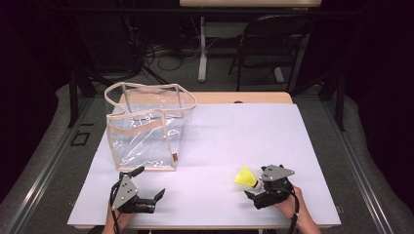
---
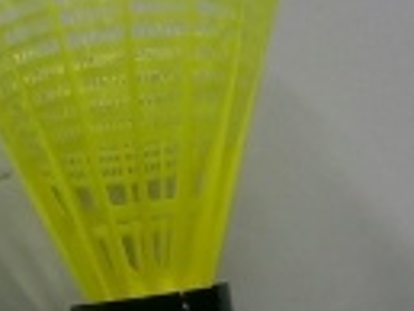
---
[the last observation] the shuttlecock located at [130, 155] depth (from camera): 0.104 metres
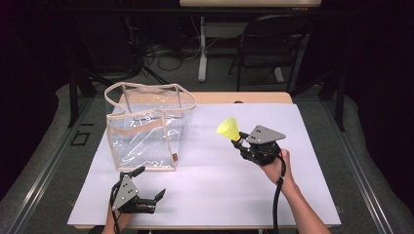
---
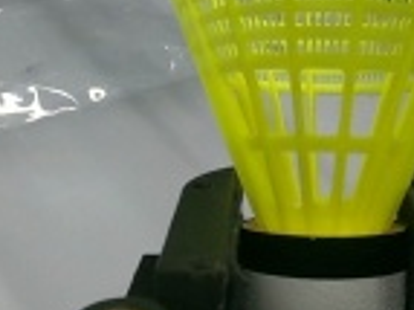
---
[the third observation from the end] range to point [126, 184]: 0.104 metres
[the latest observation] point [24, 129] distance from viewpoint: 0.332 metres
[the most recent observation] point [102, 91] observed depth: 0.363 metres
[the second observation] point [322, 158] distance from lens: 0.161 metres
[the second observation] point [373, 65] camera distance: 0.179 metres
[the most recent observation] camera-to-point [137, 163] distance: 0.328 metres
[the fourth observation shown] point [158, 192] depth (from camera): 0.316 metres
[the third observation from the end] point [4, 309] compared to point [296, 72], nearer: point [4, 309]
